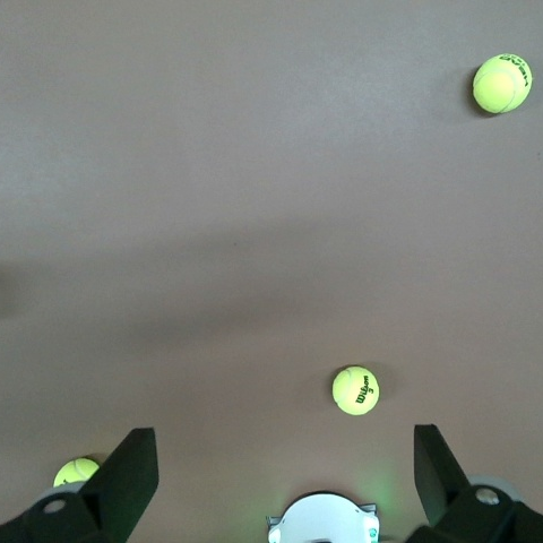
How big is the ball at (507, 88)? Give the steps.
True size ≈ 6.5 cm
Endpoints: (483, 64), (521, 102)
Apparent size = sqrt((521 - 483)^2 + (102 - 64)^2) = 54 px
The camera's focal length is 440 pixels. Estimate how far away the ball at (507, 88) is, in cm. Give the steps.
Depth = focal length * true size / apparent size = 440 * 6.5 / 54 = 53.0 cm
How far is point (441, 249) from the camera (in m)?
0.620
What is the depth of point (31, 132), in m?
0.575
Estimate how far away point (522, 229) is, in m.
0.613
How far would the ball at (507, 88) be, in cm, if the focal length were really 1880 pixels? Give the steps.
Depth = focal length * true size / apparent size = 1880 * 6.5 / 54 = 226.3 cm
